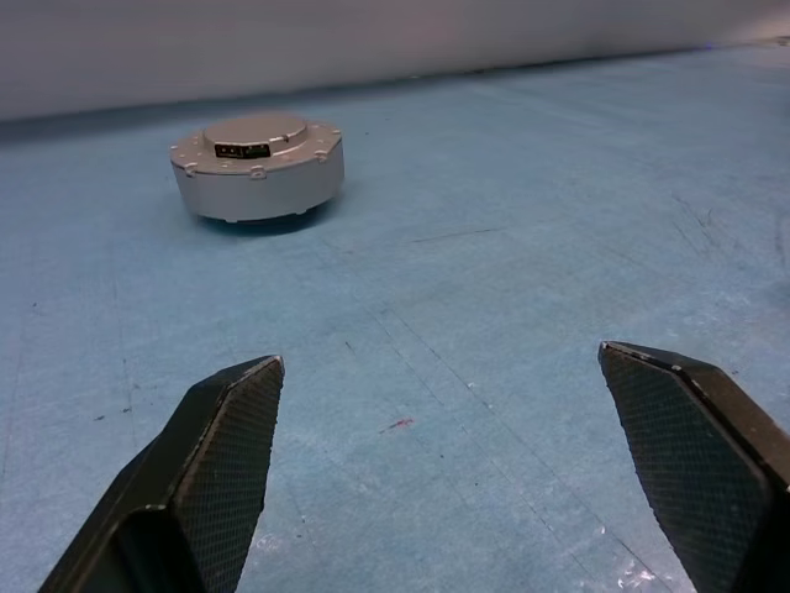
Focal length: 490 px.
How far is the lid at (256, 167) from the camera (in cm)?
26.1
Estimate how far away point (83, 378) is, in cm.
17.5
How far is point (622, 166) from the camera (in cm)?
34.1
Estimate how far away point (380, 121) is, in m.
0.43
